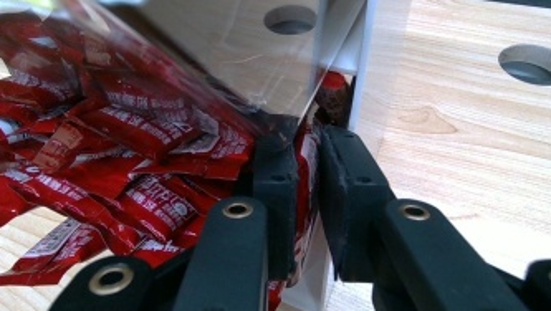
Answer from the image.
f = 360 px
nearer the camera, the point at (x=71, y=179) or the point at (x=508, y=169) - The point at (x=71, y=179).
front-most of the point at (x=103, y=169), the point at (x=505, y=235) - The point at (x=103, y=169).
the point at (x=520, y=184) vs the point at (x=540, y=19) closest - The point at (x=520, y=184).
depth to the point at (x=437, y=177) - 22 centimeters.
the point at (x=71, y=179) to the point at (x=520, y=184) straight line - 23 centimeters.
